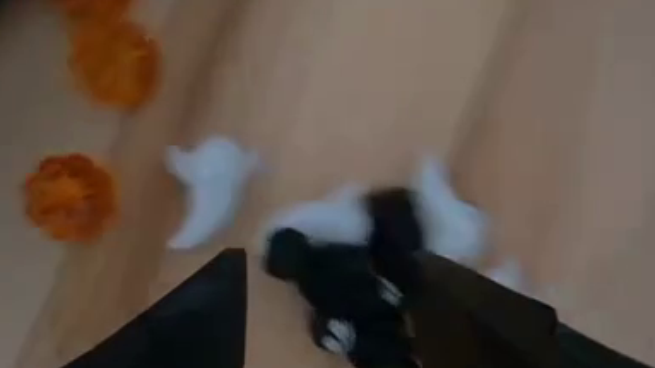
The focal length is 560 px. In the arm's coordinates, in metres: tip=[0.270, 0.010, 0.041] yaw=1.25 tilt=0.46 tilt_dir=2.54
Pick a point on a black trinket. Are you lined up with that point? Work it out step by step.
Black trinket: at (349, 298)
Spot straight below the gripper: (309, 270)
Gap right in the image ≈ 0.011 m
Gap up in the image ≈ -0.008 m
Image right, in the arm's axes = (cos(yaw), sin(yaw)) = (cos(1.25), sin(1.25)) = (0.315, 0.949)
Image up, in the arm's axes = (-sin(yaw), cos(yaw)) = (-0.949, 0.315)
Move = gap right × image right + gap up × image up = 0.011 × (0.315, 0.949) + (-0.008) × (-0.949, 0.315) = (0.011, 0.008) m
New position = tip + move = (0.270, 0.010) + (0.011, 0.008) = (0.281, 0.018) m
Distance to move = √(0.011² + 0.008²) = 0.014 m
Lined up (within 0.02 m)? 0.014 < 0.02, so yes
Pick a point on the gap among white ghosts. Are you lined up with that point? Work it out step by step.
Gap among white ghosts: at (253, 221)
Spot straight below the gripper: (309, 270)
Gap right in the image ≈ -0.014 m
Gap up in the image ≈ 0.013 m
Image right, in the arm's axes = (cos(yaw), sin(yaw)) = (cos(1.25), sin(1.25)) = (0.315, 0.949)
Image up, in the arm's axes = (-sin(yaw), cos(yaw)) = (-0.949, 0.315)
Move = gap right × image right + gap up × image up = -0.014 × (0.315, 0.949) + 0.013 × (-0.949, 0.315) = (-0.017, -0.009) m
New position = tip + move = (0.270, 0.010) + (-0.017, -0.009) = (0.253, 0.001) m
Distance to move = √((-0.017)² + (-0.009)²) = 0.019 m
Lined up (within 0.02 m)? 0.019 < 0.02, so yes
